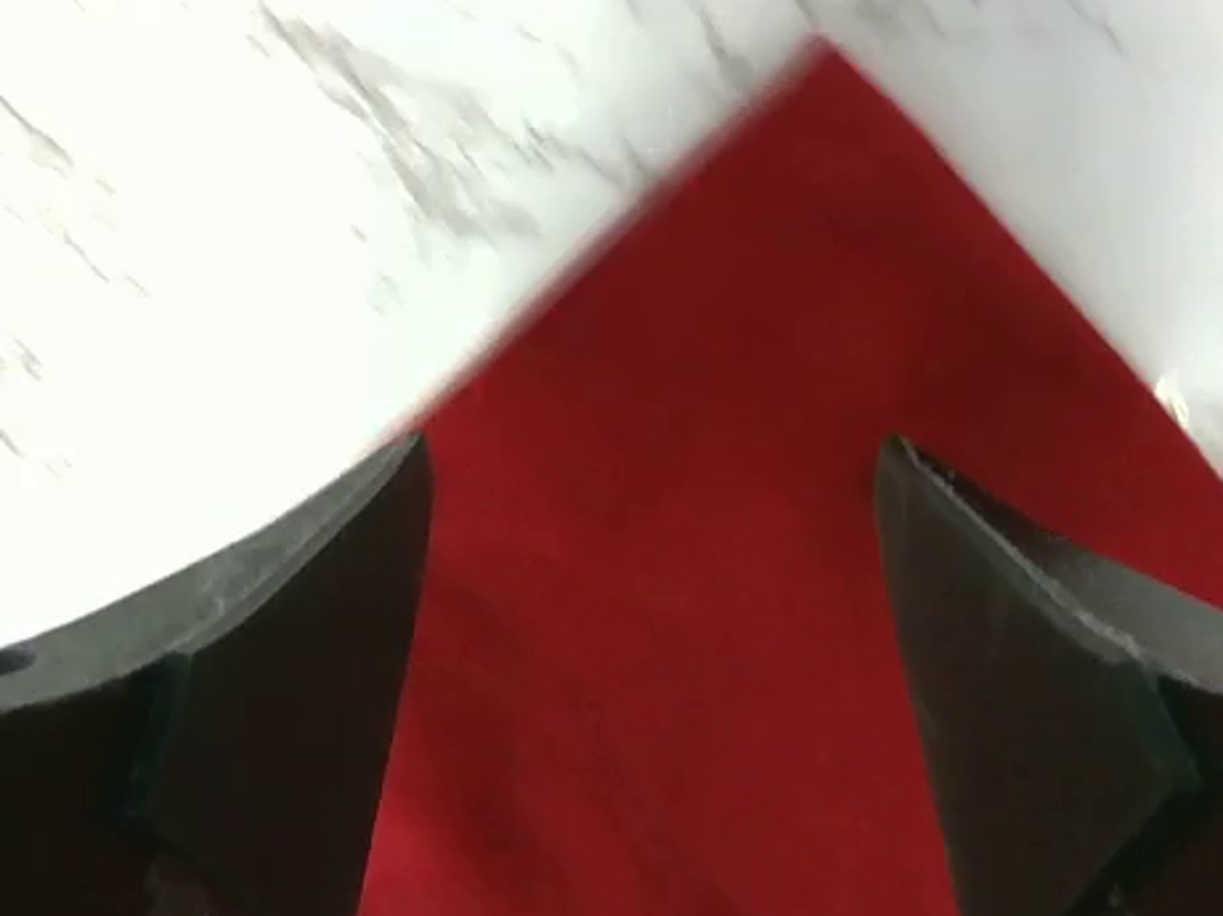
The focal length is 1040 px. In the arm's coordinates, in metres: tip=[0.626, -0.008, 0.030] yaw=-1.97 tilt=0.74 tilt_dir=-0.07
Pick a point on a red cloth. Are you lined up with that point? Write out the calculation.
Red cloth: pixel (659, 758)
Where the gripper would land, going straight down: (677, 438)
Gap right in the image ≈ -0.003 m
Gap up in the image ≈ -0.057 m
Image right, in the arm's axes = (cos(yaw), sin(yaw)) = (cos(-1.97), sin(-1.97)) = (-0.389, -0.921)
Image up, in the arm's axes = (-sin(yaw), cos(yaw)) = (0.921, -0.389)
Move = gap right × image right + gap up × image up = -0.003 × (-0.389, -0.921) + (-0.057) × (0.921, -0.389) = (-0.051, 0.025) m
Goal = tip + move = (0.626, -0.008) + (-0.051, 0.025) = (0.575, 0.017) m
Length of the move = √((-0.051)² + 0.025²) = 0.057 m
Lined up (within 0.02 m)? 0.057 ≥ 0.02, so no
